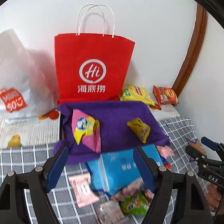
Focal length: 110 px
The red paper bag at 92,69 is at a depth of 30.3 centimetres.
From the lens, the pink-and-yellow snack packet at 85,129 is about 25.9 centimetres away.
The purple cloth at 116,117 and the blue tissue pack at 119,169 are 21.5 centimetres apart.
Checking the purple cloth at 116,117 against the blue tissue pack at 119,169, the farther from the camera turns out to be the purple cloth.
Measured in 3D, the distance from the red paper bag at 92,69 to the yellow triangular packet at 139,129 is 23.8 centimetres.
